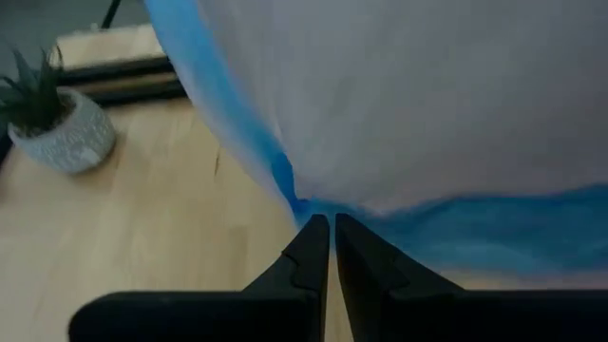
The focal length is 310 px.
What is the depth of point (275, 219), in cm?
32.4
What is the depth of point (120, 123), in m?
0.430
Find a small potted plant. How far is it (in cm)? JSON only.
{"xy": [58, 123], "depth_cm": 34.6}
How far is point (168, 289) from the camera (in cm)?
30.3
